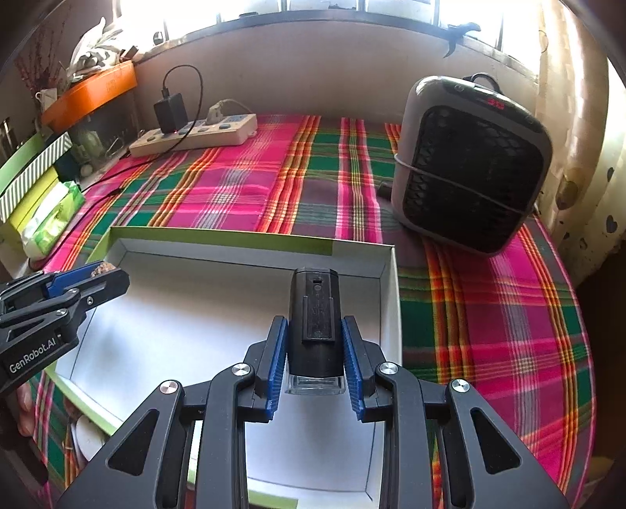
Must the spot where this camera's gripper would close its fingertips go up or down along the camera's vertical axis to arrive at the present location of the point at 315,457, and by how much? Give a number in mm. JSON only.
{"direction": "down", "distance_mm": 68}

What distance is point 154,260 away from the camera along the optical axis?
0.18 m

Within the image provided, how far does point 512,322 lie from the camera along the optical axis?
14.0 cm

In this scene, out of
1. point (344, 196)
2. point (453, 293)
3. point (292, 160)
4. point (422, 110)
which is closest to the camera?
point (422, 110)

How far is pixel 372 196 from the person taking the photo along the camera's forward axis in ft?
0.75

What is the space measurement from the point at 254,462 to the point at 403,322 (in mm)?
127

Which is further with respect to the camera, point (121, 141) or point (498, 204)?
point (121, 141)

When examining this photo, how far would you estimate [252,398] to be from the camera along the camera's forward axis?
6.7 cm

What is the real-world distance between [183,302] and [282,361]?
0.10 metres

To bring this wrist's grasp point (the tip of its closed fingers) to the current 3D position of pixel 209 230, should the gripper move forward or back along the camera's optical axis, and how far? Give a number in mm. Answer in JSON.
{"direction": "forward", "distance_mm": 23}

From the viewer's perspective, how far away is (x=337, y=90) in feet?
1.18

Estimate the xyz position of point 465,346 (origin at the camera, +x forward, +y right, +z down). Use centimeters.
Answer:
(13.4, 10.6, 5.7)

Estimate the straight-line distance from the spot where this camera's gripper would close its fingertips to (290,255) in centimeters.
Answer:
5.3

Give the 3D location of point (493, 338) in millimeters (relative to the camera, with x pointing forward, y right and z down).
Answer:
(135, 136, 56)

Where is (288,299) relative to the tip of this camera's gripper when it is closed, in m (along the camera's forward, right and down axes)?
(0.029, -0.016, -0.012)

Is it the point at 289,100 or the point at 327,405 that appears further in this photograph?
the point at 289,100

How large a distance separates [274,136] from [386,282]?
291 mm

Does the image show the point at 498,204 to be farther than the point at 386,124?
No

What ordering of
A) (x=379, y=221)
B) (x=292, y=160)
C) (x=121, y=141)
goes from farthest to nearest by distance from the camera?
(x=121, y=141)
(x=292, y=160)
(x=379, y=221)

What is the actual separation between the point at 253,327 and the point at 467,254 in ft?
0.61

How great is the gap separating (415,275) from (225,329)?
0.463 feet

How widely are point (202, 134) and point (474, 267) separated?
0.39 meters

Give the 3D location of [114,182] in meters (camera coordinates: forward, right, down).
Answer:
(0.288, -0.329, -0.134)

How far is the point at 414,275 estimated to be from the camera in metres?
0.17

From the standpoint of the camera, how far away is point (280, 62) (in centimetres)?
33.0

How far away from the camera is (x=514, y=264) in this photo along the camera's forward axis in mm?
175

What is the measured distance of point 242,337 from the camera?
143mm
